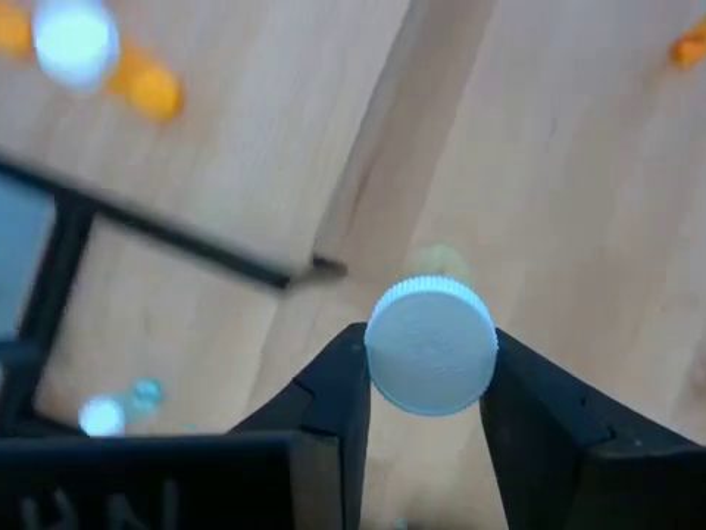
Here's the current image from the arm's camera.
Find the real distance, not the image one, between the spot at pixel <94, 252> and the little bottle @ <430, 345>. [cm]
38.0 cm
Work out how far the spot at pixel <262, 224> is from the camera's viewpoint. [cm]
22.7 cm
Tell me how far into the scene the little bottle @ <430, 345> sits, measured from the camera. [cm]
8.8 cm
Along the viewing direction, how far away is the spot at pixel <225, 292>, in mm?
385 mm
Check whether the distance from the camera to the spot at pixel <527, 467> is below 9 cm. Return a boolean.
True
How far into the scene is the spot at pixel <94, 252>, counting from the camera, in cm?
39.6 cm
